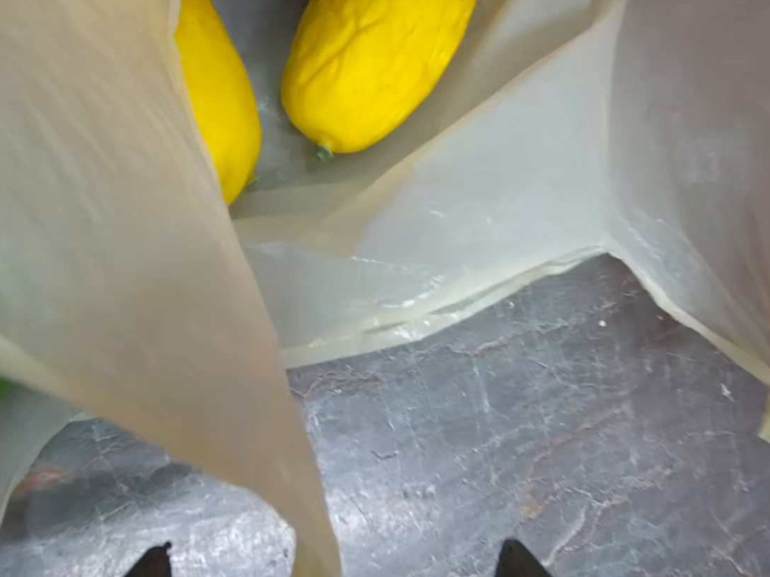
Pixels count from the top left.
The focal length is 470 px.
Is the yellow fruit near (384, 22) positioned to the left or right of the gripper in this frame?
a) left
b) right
b)
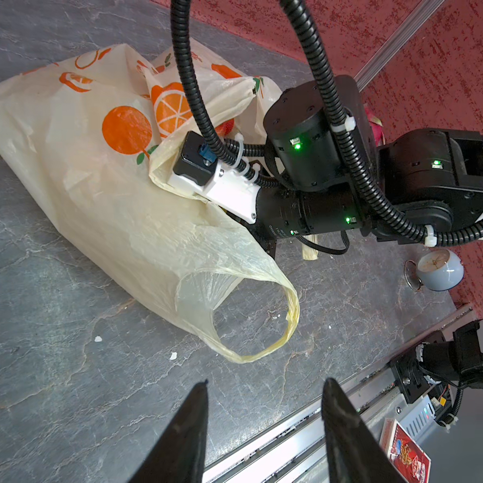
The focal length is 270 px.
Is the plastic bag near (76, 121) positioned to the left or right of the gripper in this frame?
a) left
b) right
a)
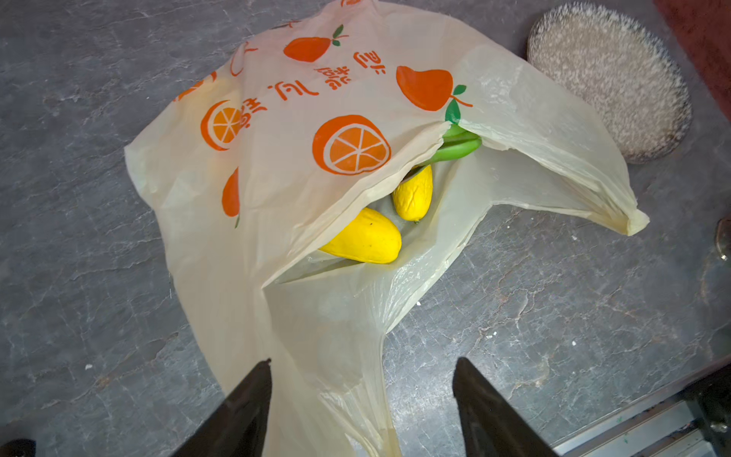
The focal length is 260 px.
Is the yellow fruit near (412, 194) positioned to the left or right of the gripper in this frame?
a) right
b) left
a)
